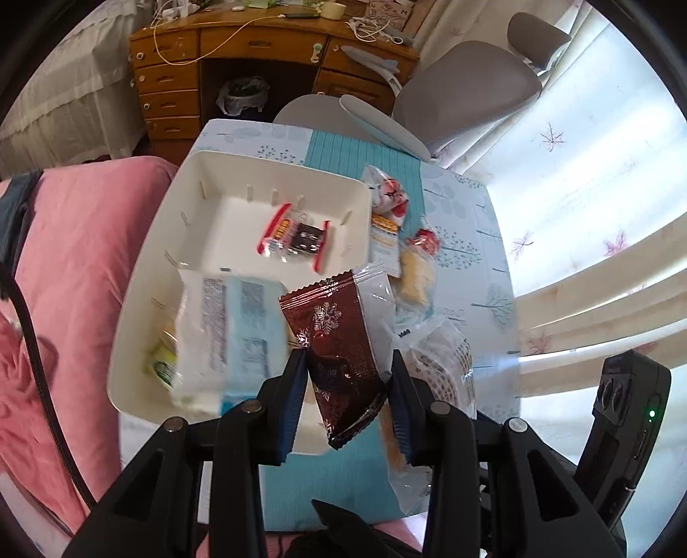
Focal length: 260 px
is the big white-and-blue pack further away than 6 in from cam yes
What's the range from the camera to point x=460, y=273 in inches? No need to be exact. Leave out the unit. 18
How far away from the viewer does point x=449, y=125 sit in inches? No need to be exact. Leave out the unit. 21
Check whether the camera can see a white bin. yes
Tell me the distance from the viewpoint to the brown foil packet. Give it in inches. No need to be exact. Leave out the unit. 4
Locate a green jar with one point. not in frame
